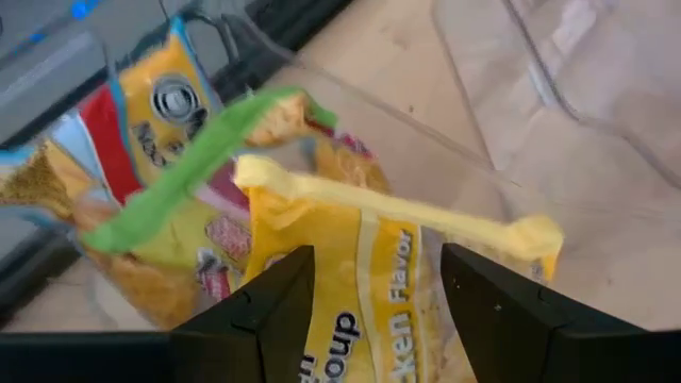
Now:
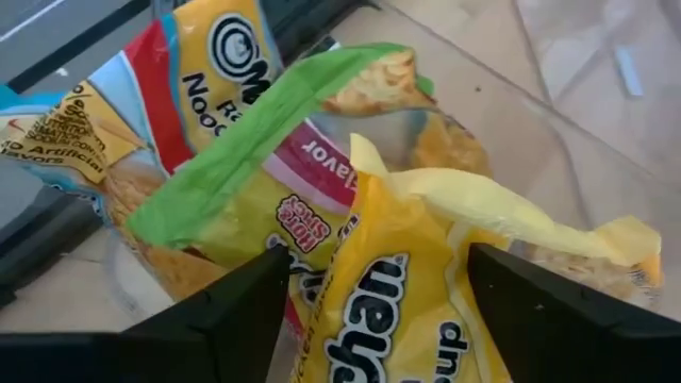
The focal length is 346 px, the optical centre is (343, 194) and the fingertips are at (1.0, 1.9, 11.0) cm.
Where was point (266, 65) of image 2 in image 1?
[204, 111]
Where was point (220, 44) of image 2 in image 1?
[162, 99]
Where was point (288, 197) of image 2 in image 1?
[218, 218]
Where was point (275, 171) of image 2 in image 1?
[206, 198]
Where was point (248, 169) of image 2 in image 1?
[184, 197]
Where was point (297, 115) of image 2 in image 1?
[223, 152]
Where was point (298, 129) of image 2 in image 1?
[225, 163]
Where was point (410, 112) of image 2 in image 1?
[303, 140]
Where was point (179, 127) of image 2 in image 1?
[128, 168]
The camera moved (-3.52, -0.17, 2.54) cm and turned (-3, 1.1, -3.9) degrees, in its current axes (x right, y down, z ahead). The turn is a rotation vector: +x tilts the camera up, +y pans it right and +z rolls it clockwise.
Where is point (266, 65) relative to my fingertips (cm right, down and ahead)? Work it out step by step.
In image 1: (204, 111)
Lens distortion: small
With the camera's turn undone = (204, 111) rotated by (3, -1.1, 3.9) degrees = (201, 81)
Disparity in x = 201 − 266 = -65 px
Pixels from centre = 201 − 343 = -142 px
Depth = (focal length × move right − pixels from centre × move ahead) ÷ disparity = (346 × (-3.52) − (-142) × 2.54) ÷ (-65) = (-1217.92 − (-360.68)) ÷ (-65) = -857.24 ÷ (-65) = 13.2 cm
Right of the camera = (x − centre x) × depth ÷ focal length = (266 − 343) × 13.2 ÷ 346 = -2.9 cm
Down from the camera = (y − centre y) × depth ÷ focal length = (65 − 194) × 13.2 ÷ 346 = -4.9 cm
From the fingertips = (right, down, depth) − fingertips = (-2.9, -4.9, 13.2) − (1.0, 1.9, 11.0) = (-3.9, -6.8, 2.2) cm
Between the fingers? no
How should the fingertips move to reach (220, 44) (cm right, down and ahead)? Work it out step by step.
In image 1: (162, 99)
Lens distortion: small
With the camera's turn undone = (162, 99) rotated by (3, -1.1, 3.9) degrees = (158, 65)
Disparity in x = 158 − 220 = -62 px
Pixels from centre = 158 − 343 = -185 px
Depth = (focal length × move right − pixels from centre × move ahead) ÷ disparity = (346 × (-3.52) − (-185) × 2.54) ÷ (-62) = (-1217.92 − (-469.9)) ÷ (-62) = -748.02 ÷ (-62) = 12.1 cm
Right of the camera = (x − centre x) × depth ÷ focal length = (220 − 343) × 12.1 ÷ 346 = -4.3 cm
Down from the camera = (y − centre y) × depth ÷ focal length = (44 − 194) × 12.1 ÷ 346 = -5.2 cm
From the fingertips = (right, down, depth) − fingertips = (-4.3, -5.2, 12.1) − (1.0, 1.9, 11.0) = (-5.3, -7.1, 1.1) cm
Between the fingers? no
